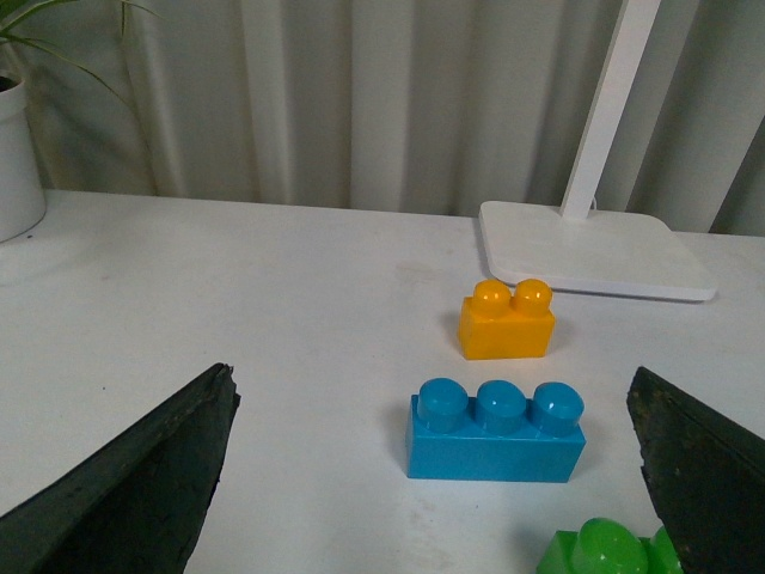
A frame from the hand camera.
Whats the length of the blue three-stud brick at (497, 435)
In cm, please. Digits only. 10
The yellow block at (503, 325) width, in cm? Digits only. 7
